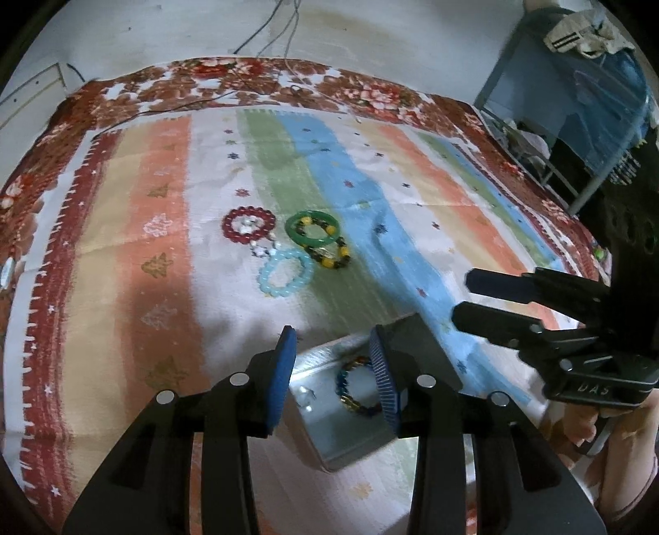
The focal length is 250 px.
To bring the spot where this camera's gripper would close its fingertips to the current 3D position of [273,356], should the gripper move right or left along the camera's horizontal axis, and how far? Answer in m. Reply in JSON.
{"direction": "left", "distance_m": 0.024}

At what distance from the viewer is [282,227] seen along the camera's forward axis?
1.124 feet

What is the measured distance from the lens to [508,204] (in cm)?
69.3

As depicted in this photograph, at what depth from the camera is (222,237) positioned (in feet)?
0.99

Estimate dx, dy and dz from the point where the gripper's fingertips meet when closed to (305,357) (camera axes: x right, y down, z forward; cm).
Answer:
(-2.2, 3.4, 6.5)

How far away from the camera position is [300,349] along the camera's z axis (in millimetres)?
249

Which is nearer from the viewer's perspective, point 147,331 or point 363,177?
point 147,331

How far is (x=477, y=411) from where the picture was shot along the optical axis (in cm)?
6.2

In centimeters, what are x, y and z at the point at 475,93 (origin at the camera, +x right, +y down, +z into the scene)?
(86.4, -109.3, 107.4)

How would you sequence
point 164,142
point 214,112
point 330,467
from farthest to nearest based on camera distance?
point 214,112, point 164,142, point 330,467

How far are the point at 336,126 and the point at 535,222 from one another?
2.447 feet

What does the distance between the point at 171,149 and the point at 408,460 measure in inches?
24.13

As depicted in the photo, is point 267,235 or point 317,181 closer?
point 267,235

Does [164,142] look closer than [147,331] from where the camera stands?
No

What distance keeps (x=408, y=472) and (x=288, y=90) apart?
39.11 inches

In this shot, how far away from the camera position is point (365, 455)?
14.1 centimetres

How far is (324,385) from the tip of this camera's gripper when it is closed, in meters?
0.13

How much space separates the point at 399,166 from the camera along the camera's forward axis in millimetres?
557

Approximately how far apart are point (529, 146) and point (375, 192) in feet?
4.59

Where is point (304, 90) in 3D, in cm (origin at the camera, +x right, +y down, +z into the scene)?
(-10.2, -63.7, 71.6)

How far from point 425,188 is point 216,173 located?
0.44 meters

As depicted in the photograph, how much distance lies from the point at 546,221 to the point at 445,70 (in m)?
0.93

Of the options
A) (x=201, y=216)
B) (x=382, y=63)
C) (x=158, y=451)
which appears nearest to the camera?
(x=158, y=451)

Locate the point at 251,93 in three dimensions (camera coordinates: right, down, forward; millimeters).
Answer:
(-254, -557, 614)

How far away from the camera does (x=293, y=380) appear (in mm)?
224

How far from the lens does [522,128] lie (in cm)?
131.2

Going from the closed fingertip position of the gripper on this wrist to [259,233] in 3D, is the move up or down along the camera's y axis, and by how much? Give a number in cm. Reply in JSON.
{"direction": "up", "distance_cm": 8.5}
